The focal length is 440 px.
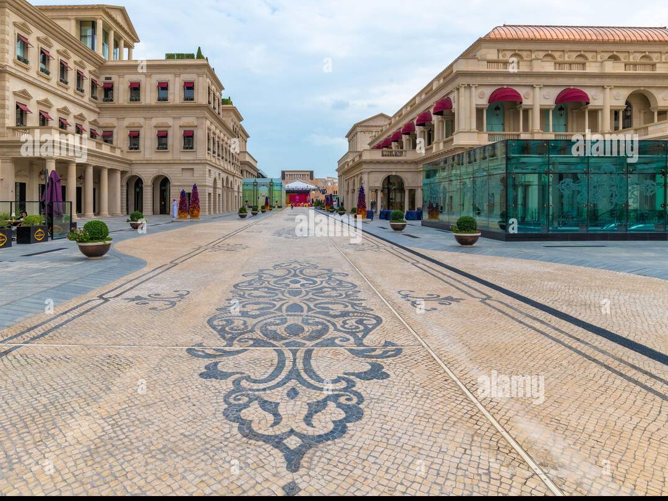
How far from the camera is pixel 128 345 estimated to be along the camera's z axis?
5.63 metres

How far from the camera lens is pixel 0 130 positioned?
32204 millimetres

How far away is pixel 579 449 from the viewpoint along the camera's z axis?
10.6 feet

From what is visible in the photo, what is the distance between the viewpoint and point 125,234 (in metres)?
23.9

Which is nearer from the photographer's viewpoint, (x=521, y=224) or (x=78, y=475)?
(x=78, y=475)

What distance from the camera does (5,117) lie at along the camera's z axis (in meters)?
32.2

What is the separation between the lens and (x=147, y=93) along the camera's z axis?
159 feet

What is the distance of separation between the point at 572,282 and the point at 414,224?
88.1ft

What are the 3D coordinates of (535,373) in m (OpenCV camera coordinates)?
(2.18, 1.34, 4.78)

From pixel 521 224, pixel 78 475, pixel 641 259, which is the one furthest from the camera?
pixel 521 224

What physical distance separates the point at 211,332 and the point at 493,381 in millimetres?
3754

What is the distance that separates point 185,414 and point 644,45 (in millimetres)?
56807

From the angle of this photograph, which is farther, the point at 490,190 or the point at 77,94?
the point at 77,94

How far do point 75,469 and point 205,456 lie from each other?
834 mm

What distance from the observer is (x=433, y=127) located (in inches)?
1904

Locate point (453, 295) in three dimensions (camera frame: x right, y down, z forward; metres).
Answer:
(2.41, 0.92, 8.92)

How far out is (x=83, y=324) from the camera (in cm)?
660

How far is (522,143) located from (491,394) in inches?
774

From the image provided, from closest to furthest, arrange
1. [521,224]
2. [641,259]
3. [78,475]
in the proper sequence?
[78,475] → [641,259] → [521,224]

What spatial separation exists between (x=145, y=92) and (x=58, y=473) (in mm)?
53031

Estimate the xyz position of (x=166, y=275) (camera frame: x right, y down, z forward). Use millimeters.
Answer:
(-4239, 637, 11097)

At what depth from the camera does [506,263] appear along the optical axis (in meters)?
13.6

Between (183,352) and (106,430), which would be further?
(183,352)
